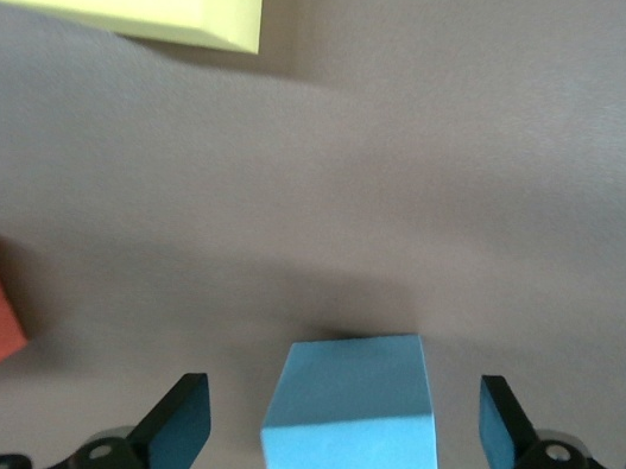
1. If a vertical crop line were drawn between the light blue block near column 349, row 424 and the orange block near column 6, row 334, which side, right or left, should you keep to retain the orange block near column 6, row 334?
Left.
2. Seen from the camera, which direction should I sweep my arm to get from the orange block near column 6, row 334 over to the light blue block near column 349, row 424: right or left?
Right.
